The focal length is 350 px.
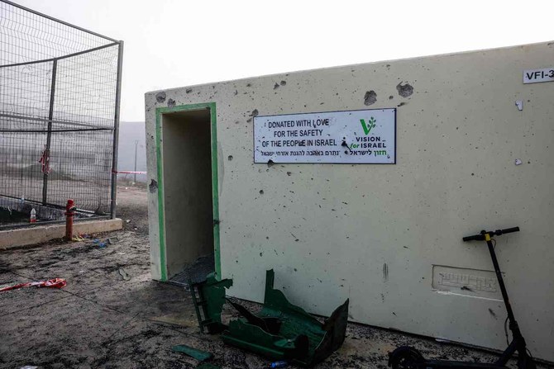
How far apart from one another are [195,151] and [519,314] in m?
4.21

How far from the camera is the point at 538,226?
277 centimetres

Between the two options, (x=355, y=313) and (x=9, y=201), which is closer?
(x=355, y=313)

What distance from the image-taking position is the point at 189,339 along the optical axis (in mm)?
3203

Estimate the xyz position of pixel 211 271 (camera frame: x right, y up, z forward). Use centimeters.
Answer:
(-93, -123, 496)

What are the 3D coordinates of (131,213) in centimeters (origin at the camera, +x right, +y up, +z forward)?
(-401, -79, 959)

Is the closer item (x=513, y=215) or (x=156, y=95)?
(x=513, y=215)

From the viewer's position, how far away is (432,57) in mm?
3031

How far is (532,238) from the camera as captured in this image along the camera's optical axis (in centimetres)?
279

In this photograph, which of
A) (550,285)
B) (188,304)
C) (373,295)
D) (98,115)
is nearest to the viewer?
(550,285)

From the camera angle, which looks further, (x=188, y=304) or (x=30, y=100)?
(x=30, y=100)

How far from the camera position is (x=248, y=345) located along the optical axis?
295 cm

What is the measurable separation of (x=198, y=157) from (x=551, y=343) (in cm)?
447

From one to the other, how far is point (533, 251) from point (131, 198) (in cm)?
1209

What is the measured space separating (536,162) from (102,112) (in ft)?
24.4

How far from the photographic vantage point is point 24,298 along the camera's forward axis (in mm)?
4070

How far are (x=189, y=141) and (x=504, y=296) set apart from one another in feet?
13.3

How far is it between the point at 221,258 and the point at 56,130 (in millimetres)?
5573

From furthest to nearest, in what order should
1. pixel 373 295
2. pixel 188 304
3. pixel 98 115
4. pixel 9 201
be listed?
pixel 9 201, pixel 98 115, pixel 188 304, pixel 373 295

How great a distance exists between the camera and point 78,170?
7.43m

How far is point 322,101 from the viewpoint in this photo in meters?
3.50

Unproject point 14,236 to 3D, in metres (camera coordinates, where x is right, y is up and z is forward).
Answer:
(-4.61, -0.92, 6.13)

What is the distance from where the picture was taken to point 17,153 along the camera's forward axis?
774 cm
